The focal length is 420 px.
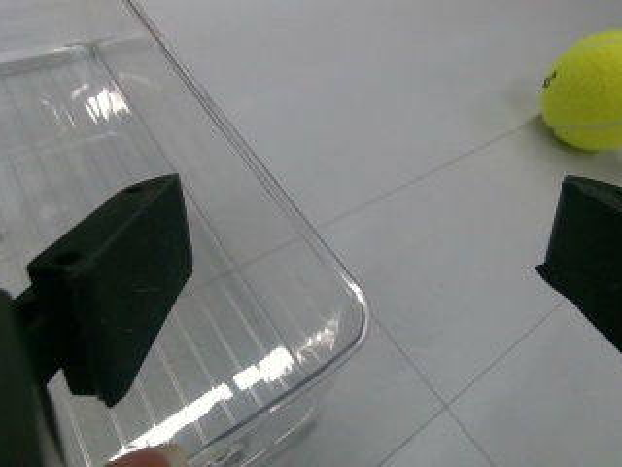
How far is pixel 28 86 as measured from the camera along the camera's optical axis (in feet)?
0.78

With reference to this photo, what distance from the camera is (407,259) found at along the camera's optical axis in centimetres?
18.8

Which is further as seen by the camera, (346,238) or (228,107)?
(228,107)

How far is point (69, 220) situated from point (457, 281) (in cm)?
16.9

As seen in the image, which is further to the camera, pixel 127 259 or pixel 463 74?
pixel 463 74

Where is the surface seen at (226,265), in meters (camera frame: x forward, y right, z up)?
(0.177, -0.034, -0.013)

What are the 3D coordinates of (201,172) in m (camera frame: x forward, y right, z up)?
(0.207, -0.052, 0.029)

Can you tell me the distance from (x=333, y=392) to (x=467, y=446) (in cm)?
5.1

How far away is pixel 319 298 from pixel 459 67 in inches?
8.41

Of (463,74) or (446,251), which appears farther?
(463,74)

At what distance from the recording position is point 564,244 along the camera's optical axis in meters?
0.09

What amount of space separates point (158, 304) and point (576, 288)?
0.09 meters

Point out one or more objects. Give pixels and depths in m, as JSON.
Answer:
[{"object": "tray", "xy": [222, 213], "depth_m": 0.194}]

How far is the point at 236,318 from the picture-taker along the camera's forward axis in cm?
16.4

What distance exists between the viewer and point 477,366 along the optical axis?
0.16 m

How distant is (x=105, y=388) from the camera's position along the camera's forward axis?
71 millimetres

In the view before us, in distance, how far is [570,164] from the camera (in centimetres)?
24.3

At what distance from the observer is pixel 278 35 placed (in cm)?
29.0
